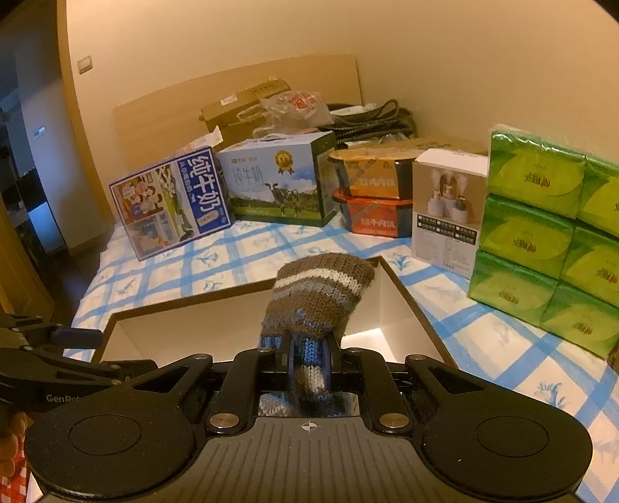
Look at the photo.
Straight-line distance, the knitted sock near [317, 298] to the point at [158, 314]?
around 262 mm
Straight-line distance, the point at [183, 230] to the point at [351, 264]?
around 667 mm
Straight-line distance, the point at [96, 149] to the point at [351, 72]?
around 1480 mm
Straight-line distance, the point at [215, 332] to the point at [369, 189]?
around 391 mm
I'm trying to figure out how much farther back the point at [96, 149] is than the point at [158, 314]. Any idea?
around 817 mm
Compute the depth of the knitted sock near [317, 298] in camera coordinates.
around 132 mm
What is the distance between the camera and the point at [183, 230]?
around 702 mm
Given 1000 mm, is the point at [369, 189] nearer the camera than that? Return a boolean.
true
